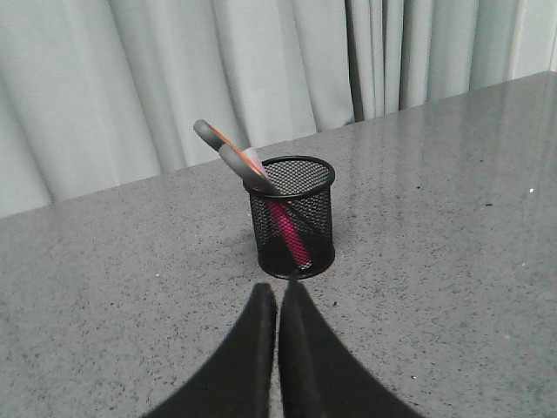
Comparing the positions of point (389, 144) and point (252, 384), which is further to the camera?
point (389, 144)

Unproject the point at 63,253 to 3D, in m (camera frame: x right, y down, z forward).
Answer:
(-0.249, 0.072, 0.501)

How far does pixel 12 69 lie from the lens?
1.810 ft

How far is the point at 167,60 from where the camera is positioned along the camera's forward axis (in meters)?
0.605

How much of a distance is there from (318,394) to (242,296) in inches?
13.66

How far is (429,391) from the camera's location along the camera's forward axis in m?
0.299

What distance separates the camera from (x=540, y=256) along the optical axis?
413 mm

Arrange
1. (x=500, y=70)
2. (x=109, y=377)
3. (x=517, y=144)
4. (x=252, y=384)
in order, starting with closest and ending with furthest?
1. (x=252, y=384)
2. (x=109, y=377)
3. (x=517, y=144)
4. (x=500, y=70)

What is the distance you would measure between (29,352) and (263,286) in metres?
0.353

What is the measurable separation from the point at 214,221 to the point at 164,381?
22.9 cm

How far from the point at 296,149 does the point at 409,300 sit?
377mm

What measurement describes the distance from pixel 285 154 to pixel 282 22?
0.658ft

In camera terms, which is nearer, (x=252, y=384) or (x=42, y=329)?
(x=252, y=384)

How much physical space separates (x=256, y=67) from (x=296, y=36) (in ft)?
0.270

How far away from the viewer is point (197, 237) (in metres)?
0.503

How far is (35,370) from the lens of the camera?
1.155 ft

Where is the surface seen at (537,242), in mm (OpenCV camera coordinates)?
(257, 51, 432)

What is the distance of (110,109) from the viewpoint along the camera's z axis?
0.587 meters

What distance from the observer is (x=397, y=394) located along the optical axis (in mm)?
300

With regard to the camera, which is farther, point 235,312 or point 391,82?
point 391,82

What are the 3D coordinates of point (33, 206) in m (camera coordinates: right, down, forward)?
(-0.345, 0.021, 0.609)

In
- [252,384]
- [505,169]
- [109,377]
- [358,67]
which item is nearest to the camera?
[252,384]

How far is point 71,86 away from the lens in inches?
22.46
